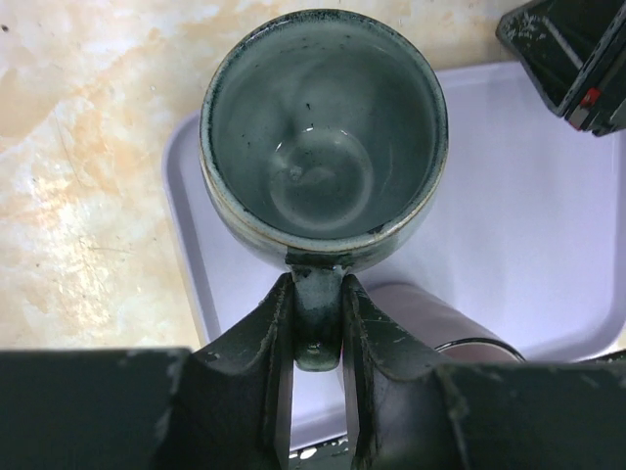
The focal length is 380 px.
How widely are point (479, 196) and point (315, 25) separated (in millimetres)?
175

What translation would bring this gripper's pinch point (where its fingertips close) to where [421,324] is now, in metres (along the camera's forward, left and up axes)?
(0.040, -0.050, -0.025)

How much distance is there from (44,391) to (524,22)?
0.256 metres

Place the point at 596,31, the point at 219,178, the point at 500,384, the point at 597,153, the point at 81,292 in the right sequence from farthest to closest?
the point at 597,153 → the point at 81,292 → the point at 596,31 → the point at 219,178 → the point at 500,384

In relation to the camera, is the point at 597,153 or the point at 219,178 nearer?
the point at 219,178

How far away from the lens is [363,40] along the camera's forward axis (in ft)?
0.409

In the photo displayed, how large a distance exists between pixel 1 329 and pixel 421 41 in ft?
0.947

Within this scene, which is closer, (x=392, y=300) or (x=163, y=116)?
(x=163, y=116)

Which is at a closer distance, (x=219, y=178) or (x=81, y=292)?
(x=219, y=178)

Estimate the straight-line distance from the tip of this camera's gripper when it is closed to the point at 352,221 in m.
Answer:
0.029

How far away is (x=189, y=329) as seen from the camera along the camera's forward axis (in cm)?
23.2

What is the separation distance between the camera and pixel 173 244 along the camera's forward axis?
219 millimetres

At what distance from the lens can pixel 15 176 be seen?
0.194m

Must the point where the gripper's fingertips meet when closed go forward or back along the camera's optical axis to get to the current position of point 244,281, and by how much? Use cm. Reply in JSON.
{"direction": "forward", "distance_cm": 8.1}

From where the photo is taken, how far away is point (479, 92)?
0.774 ft

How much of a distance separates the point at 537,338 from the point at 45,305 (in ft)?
1.088

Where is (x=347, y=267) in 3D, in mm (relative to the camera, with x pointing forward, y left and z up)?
(126, -10, -11)

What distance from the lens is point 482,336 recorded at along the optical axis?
0.577 ft

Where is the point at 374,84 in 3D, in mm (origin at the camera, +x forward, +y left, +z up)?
(137, -20, 54)

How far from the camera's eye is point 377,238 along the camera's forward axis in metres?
0.111

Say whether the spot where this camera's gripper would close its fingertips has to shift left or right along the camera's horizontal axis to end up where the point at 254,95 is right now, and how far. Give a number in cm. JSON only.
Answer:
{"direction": "left", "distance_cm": 2.3}

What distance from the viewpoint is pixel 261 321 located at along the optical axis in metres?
0.097

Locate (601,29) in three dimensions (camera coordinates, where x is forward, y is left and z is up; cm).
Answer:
(17.2, -12.8, 9.3)

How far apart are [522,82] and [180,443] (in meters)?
0.279

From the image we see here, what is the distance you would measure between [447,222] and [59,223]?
0.230 meters

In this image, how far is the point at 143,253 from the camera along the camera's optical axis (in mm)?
216

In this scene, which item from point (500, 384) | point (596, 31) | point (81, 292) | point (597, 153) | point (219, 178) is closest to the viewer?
point (500, 384)
